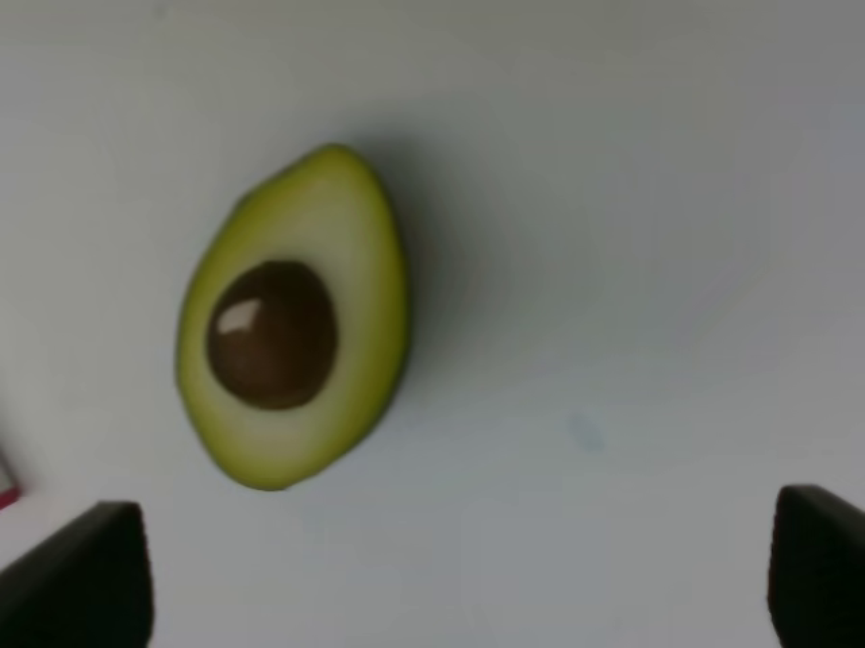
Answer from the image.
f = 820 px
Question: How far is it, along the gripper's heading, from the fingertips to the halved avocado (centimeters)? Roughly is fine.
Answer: Approximately 9cm.

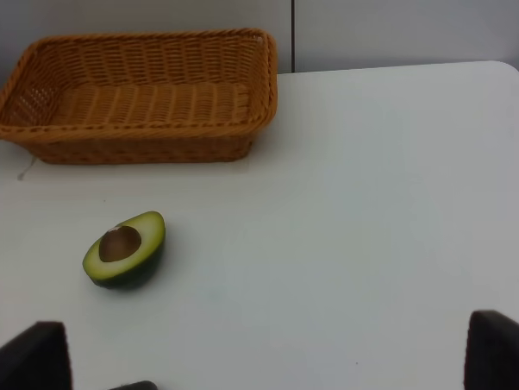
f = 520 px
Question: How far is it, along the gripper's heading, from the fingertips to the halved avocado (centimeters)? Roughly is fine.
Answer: Approximately 29cm.

